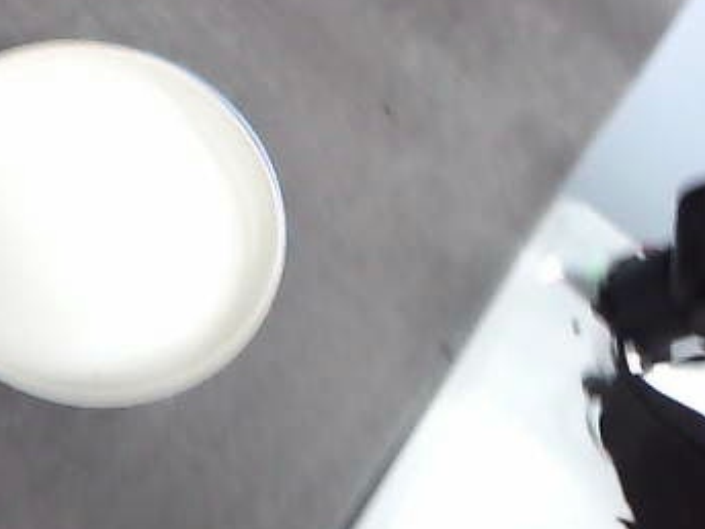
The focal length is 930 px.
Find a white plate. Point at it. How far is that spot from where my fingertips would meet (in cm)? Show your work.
Where the fingertips would meet: pixel (275, 405), depth ≈ 12.3 cm
White plate: pixel (91, 206), depth ≈ 50.4 cm
Ahead = object depth - fingertip depth = 50.4 - 12.3 = 38.1 cm
Right of the fingertips ≈ -9.7 cm
Down from the fingertips ≈ -1.6 cm
Total distance = sqrt(ahead^2 + right^2 + down^2) = sqrt(38.1^2 + (-9.7)^2 + (-1.6)^2) = 39.3 cm
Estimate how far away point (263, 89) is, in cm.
57.9
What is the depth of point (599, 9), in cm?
69.8
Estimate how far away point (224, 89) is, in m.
0.570
